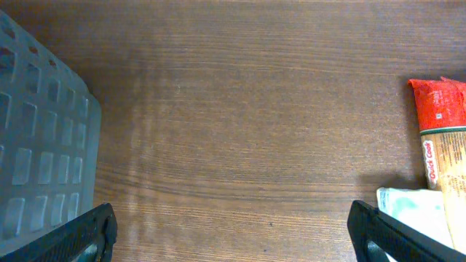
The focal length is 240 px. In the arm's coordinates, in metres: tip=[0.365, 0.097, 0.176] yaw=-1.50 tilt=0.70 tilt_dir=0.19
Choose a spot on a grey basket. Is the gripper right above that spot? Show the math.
Grey basket: pixel (49, 105)
Spot straight below the gripper: (248, 198)
Offset right in the image ~ -0.177 m
Offset up in the image ~ 0.082 m
Image right, in the arm's axes = (cos(yaw), sin(yaw)) = (cos(-1.50), sin(-1.50)) = (0.071, -0.997)
Image up, in the arm's axes = (-sin(yaw), cos(yaw)) = (0.997, 0.071)
Move = offset right * image right + offset up * image up = -0.177 * (0.071, -0.997) + 0.082 * (0.997, 0.071) = (0.069, 0.182) m
New position = tip + move = (0.365, 0.097) + (0.069, 0.182) = (0.434, 0.279) m
Distance to move = sqrt(0.069**2 + 0.182**2) = 0.195 m
Lined up (within 0.02 m)? 0.195 >= 0.02, so no
